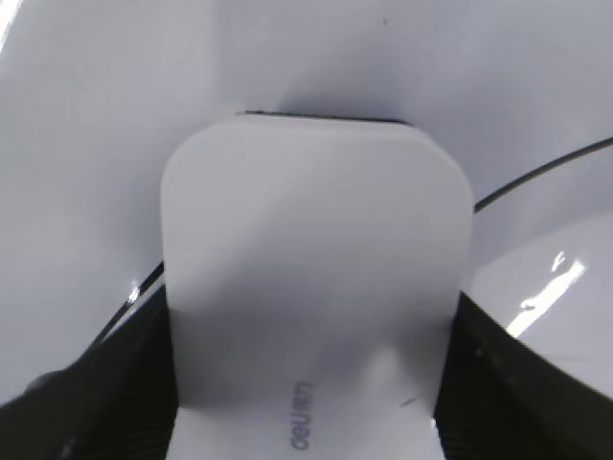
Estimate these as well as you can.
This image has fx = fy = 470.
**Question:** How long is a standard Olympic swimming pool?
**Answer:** A standard Olympic swimming pool is 50 metres long.

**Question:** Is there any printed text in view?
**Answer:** Yes, some small lettering.

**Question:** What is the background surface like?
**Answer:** It is a smooth, glossy, whitish-grey surface that reflects light.

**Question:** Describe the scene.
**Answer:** A pale, rounded block-like object fills the middle of the view, with dark gripper parts on either side at the bottom. Behind it is a shiny whitish surface with a thin dark line curving across it and bright reflections.

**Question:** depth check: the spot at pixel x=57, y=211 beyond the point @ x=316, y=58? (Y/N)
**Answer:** Y

